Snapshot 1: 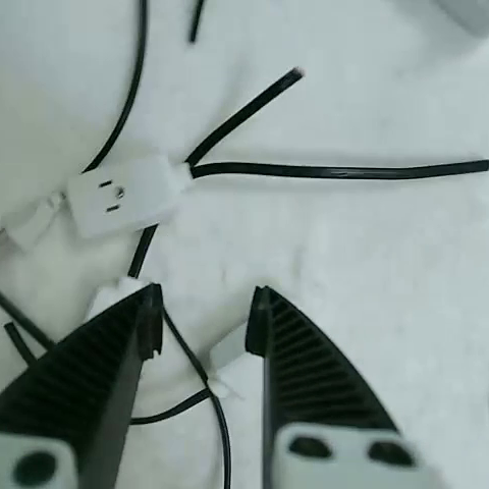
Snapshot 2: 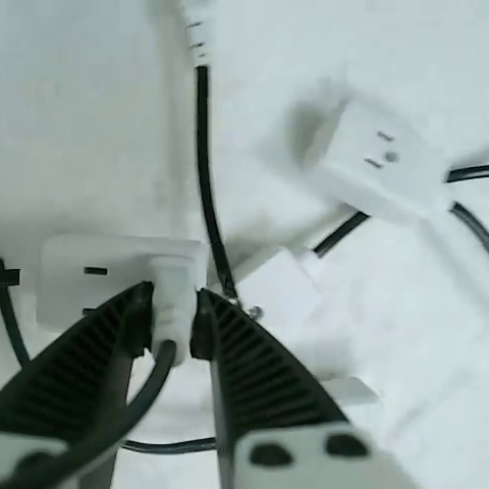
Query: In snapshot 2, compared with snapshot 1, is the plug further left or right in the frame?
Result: right
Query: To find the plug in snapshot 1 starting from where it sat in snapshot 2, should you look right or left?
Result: left
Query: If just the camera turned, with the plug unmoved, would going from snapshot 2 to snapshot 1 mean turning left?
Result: no
